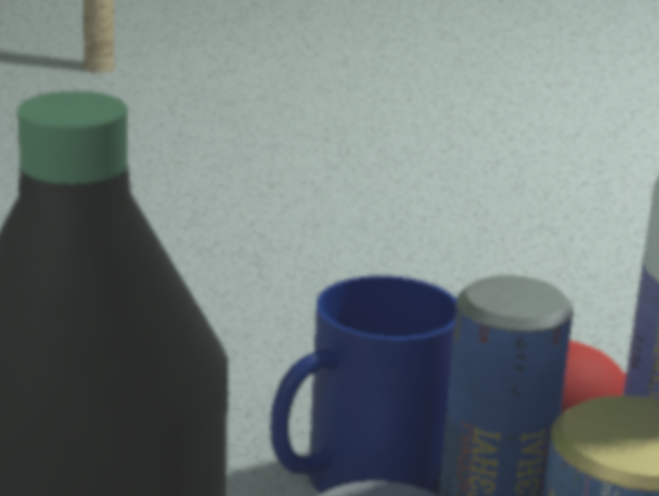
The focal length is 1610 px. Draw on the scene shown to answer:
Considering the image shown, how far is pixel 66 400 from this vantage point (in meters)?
0.427

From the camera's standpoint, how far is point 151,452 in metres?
0.437

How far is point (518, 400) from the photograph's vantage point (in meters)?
0.743

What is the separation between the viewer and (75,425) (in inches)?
16.81

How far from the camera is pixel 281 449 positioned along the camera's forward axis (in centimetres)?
79.2

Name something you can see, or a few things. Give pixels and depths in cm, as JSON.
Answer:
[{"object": "mug", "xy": [373, 384], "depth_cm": 79.0}]

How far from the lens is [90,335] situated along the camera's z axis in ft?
1.409

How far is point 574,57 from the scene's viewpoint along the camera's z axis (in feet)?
5.063

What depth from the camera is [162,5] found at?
1.662m
